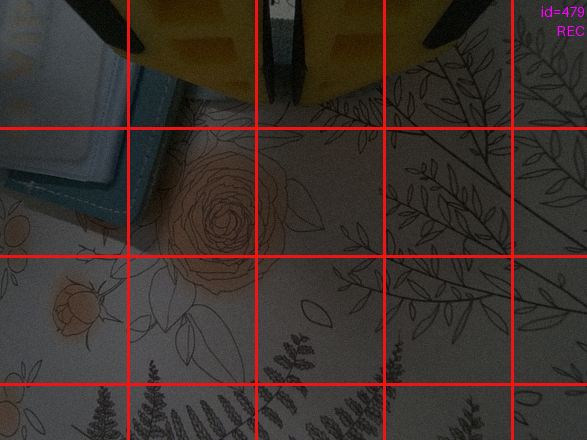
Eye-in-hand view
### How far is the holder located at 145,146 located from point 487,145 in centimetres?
8.6 centimeters

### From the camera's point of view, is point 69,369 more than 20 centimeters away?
no

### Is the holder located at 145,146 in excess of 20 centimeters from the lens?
no

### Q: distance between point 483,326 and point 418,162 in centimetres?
3.9 centimeters

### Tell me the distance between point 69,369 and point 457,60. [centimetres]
13.9 centimeters

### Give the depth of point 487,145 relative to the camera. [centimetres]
7.9 centimeters

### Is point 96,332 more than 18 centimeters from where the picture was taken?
no

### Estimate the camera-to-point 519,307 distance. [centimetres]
7.4 centimeters

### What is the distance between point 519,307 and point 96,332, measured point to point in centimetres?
11.3 centimeters

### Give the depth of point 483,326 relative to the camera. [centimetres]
7.6 centimeters

